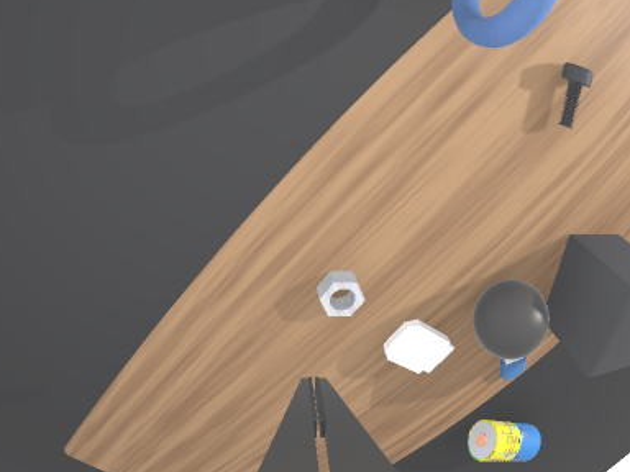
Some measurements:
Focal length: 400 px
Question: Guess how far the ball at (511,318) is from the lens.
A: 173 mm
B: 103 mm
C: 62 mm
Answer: A

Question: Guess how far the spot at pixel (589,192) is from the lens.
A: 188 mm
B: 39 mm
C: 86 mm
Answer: A

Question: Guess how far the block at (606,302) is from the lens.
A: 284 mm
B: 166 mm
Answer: B

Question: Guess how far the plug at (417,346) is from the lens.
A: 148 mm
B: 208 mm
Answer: B

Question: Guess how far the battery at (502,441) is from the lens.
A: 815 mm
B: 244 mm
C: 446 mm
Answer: B

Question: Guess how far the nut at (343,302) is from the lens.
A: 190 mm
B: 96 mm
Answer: A

